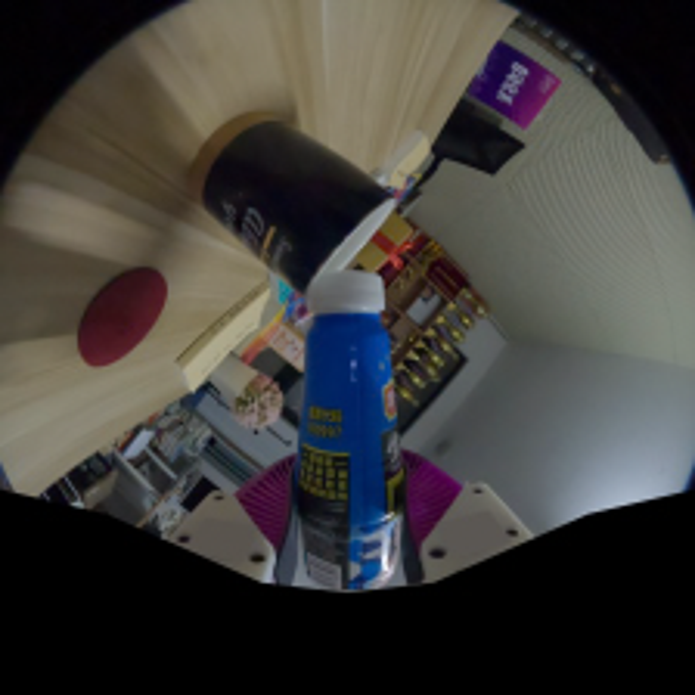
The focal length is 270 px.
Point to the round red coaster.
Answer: [125, 314]
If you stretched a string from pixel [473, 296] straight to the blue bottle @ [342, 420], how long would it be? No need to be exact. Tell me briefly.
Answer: About 3.8 m, straight-line.
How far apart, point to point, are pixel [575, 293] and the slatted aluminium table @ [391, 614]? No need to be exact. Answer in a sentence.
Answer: I can't tell, because I don't see any slatted aluminium table.
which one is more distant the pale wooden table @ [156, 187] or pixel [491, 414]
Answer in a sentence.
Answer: That would be pixel [491, 414].
